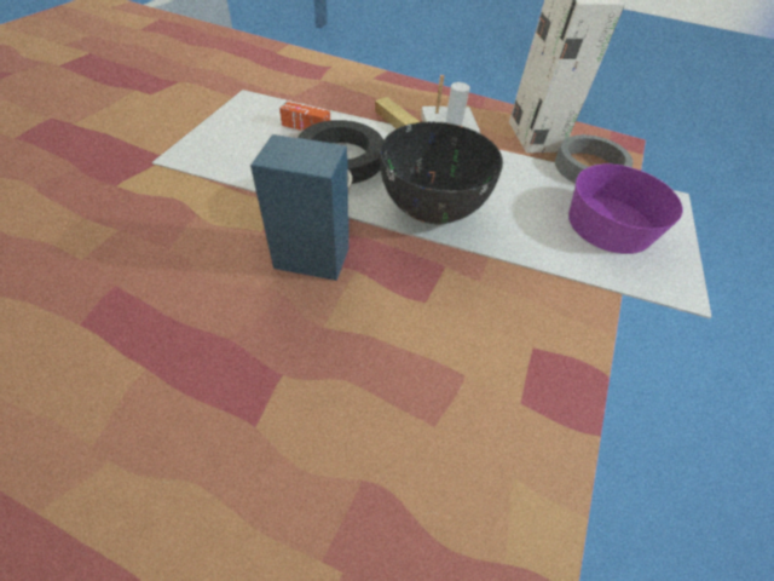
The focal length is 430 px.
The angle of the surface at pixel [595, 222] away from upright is 10 deg.
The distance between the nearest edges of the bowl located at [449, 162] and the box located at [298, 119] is 14cm.
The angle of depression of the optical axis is 50 deg.
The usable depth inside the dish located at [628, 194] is 4cm.
